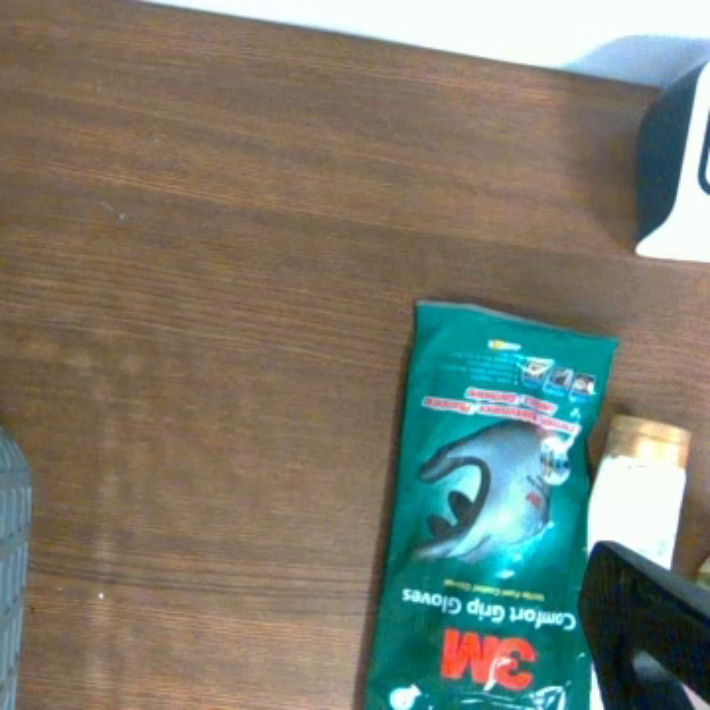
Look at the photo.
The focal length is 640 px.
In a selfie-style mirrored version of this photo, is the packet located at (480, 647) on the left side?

yes

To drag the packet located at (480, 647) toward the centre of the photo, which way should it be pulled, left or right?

left

